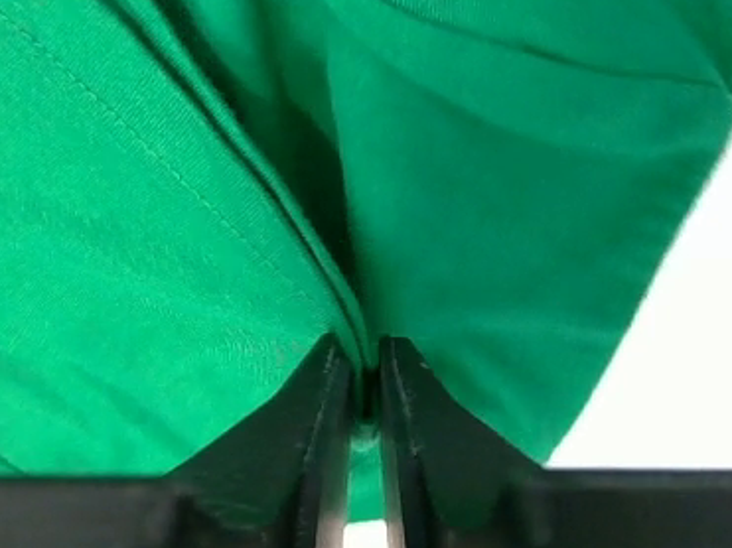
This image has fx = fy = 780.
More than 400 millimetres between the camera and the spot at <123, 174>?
nope
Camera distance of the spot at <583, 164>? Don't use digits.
one hundred forty millimetres
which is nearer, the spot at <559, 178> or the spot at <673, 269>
the spot at <559, 178>
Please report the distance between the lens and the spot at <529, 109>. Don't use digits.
one hundred thirty-four millimetres
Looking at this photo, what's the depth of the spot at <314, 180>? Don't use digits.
one hundred fifty-one millimetres
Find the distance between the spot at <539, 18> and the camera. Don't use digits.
one hundred twenty-seven millimetres
